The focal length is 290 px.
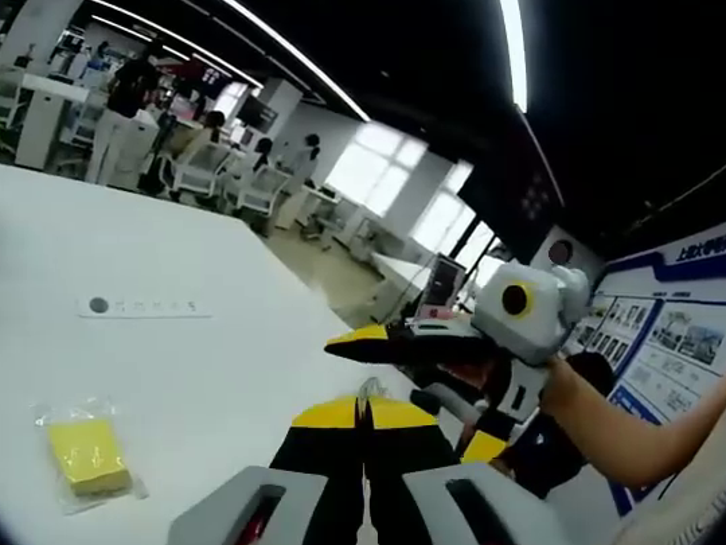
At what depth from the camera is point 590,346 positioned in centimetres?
238.5

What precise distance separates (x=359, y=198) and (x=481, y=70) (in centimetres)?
356.1

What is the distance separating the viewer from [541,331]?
17.2cm

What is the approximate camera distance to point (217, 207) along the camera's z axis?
3121 mm

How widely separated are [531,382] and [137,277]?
67.4cm

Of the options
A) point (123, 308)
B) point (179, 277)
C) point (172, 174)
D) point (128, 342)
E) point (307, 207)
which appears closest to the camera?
point (128, 342)

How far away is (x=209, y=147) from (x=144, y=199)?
177.3cm

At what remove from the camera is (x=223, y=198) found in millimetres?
2921

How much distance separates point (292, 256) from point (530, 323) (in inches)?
141.56

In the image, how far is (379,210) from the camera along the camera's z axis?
536.3 centimetres

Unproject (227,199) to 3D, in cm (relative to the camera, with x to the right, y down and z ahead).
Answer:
(-152.8, -81.2, 289.1)

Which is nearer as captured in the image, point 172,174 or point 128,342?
point 128,342

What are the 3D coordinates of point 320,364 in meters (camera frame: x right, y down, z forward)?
(-0.098, 0.213, 0.636)

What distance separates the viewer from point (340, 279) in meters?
3.908

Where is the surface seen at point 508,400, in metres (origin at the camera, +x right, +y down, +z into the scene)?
(0.095, 0.084, 0.156)

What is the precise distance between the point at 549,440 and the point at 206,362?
1.022m

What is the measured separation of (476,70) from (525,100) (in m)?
0.992

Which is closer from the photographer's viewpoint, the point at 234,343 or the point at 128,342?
the point at 128,342

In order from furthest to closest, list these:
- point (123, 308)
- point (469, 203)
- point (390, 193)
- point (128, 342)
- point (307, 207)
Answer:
point (390, 193)
point (307, 207)
point (469, 203)
point (123, 308)
point (128, 342)

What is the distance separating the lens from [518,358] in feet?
0.622

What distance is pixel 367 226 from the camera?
514.2cm

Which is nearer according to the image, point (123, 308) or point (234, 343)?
point (123, 308)

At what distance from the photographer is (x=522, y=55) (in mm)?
1278
